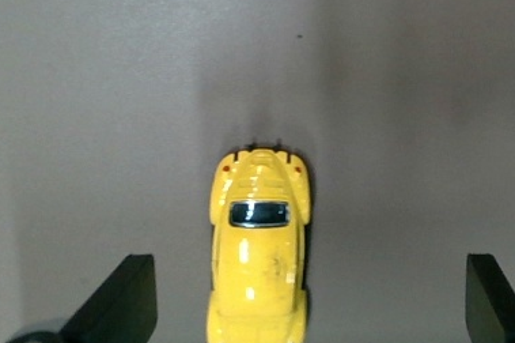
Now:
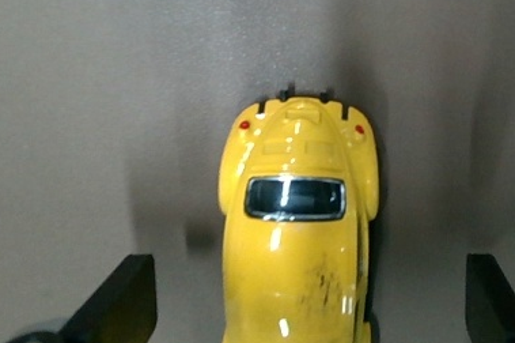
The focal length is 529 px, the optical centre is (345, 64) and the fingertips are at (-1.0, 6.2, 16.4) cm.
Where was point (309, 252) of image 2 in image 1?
[267, 245]
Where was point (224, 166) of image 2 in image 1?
[214, 194]
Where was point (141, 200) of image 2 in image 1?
[151, 215]
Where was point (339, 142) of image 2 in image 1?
[285, 178]
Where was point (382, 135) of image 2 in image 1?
[312, 170]
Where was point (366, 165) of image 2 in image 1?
[302, 191]
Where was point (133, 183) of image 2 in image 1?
[146, 203]
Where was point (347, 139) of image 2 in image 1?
[290, 176]
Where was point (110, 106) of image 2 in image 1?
[131, 154]
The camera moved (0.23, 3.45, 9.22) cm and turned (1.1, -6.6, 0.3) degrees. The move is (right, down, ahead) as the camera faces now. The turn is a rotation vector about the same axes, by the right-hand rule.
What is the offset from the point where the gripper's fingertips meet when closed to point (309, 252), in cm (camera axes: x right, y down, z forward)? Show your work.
In image 1: (267, 245)
Lens distortion: small
With the camera's turn undone = (267, 245) rotated by (-1.1, 6.6, -0.3) degrees = (329, 255)
Shift in x = 329 - 309 = 20 px
Pixels from centre = 329 - 345 = -16 px
Depth = (focal length * move right - pixels from centre * move ahead) / shift = (529 * 0.23 - (-16) * 9.22) / 20 = (121.67 - (-147.52)) / 20 = 269.19 / 20 = 13.5 cm
Right of the camera = (x - centre x) * depth / focal length = (309 - 345) * 13.5 / 529 = -0.9 cm
Down from the camera = (y - centre y) * depth / focal length = (252 - 64) * 13.5 / 529 = 4.8 cm
Offset = (right, down, depth) - fingertips = (-0.9, 4.8, 13.5) - (-1.0, 6.2, 16.4) = (0.1, -1.4, -2.9) cm
Between the fingers? maybe
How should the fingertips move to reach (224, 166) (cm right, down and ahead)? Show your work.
In image 1: (214, 194)
Lens distortion: small
With the camera's turn undone = (214, 194) rotated by (-1.1, 6.6, -0.3) degrees = (277, 202)
Shift in x = 277 - 224 = 53 px
Pixels from centre = 277 - 345 = -68 px
Depth = (focal length * move right - pixels from centre * move ahead) / shift = (529 * 0.23 - (-68) * 9.22) / 53 = (121.67 - (-626.96)) / 53 = 748.63 / 53 = 14.1 cm
Right of the camera = (x - centre x) * depth / focal length = (224 - 345) * 14.1 / 529 = -3.2 cm
Down from the camera = (y - centre y) * depth / focal length = (166 - 64) * 14.1 / 529 = 2.7 cm
Offset = (right, down, depth) - fingertips = (-3.2, 2.7, 14.1) - (-1.0, 6.2, 16.4) = (-2.2, -3.5, -2.3) cm
Between the fingers? no
